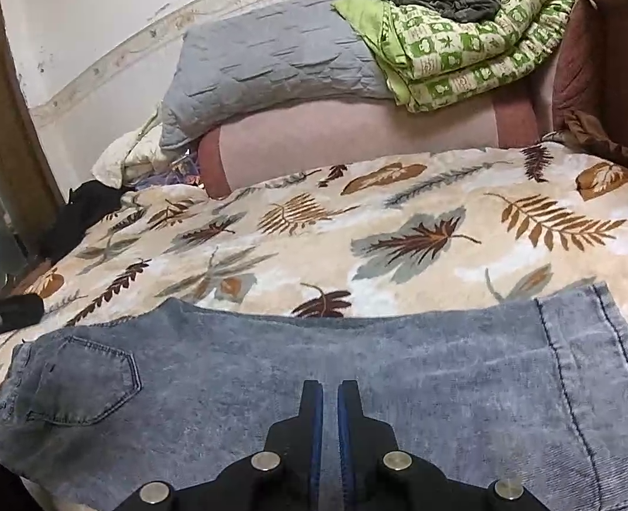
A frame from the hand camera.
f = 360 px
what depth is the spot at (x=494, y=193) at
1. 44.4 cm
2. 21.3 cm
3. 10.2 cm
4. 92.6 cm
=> 1. 44.4 cm
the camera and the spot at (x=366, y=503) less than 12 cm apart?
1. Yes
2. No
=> 1. Yes
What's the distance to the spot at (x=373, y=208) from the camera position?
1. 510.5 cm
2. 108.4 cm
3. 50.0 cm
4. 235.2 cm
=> 3. 50.0 cm
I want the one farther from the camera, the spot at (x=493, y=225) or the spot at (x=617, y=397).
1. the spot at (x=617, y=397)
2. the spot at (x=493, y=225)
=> 2. the spot at (x=493, y=225)
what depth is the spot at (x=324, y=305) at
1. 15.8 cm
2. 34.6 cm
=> 2. 34.6 cm
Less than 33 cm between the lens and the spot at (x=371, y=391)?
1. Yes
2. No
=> 1. Yes
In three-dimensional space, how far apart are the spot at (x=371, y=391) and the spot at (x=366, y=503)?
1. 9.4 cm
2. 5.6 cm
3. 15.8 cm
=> 3. 15.8 cm
